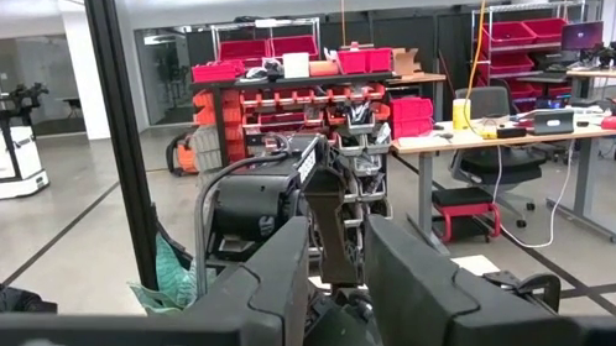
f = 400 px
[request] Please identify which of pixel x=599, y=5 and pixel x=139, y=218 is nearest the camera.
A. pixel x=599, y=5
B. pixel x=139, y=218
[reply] B
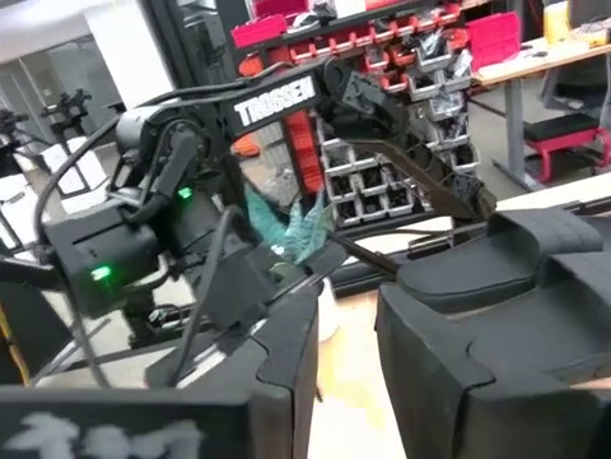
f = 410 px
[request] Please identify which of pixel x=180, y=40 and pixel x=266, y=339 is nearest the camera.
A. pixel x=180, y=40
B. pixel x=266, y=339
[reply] B
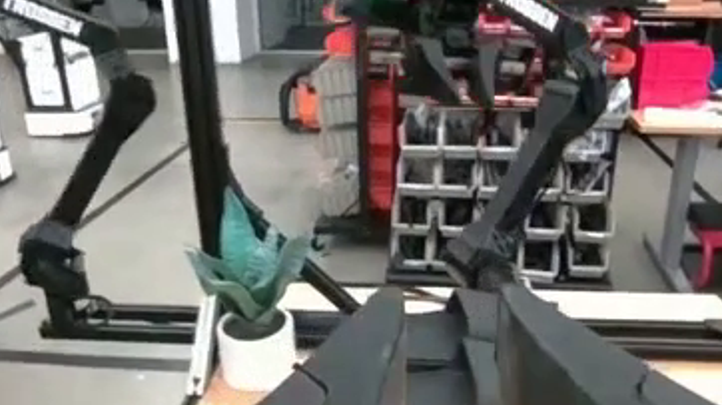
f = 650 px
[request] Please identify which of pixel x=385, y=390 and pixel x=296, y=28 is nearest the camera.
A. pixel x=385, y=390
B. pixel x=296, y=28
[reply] A
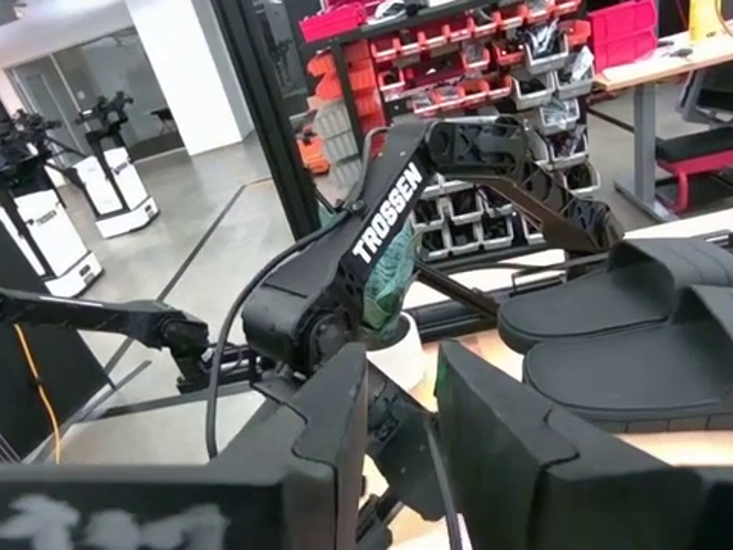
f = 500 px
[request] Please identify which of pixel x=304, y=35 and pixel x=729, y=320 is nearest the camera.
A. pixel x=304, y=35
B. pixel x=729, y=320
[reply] B
